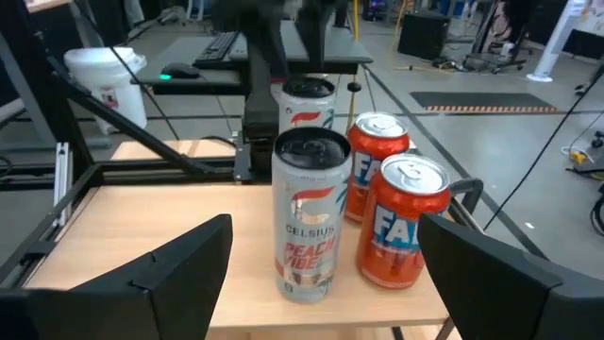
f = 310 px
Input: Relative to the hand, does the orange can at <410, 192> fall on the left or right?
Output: right
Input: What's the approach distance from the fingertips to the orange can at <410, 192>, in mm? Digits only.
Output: 122
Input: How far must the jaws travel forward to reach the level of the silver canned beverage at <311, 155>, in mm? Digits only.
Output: 105
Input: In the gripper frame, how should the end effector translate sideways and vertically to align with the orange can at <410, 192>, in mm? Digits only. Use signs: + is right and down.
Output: 77, 44
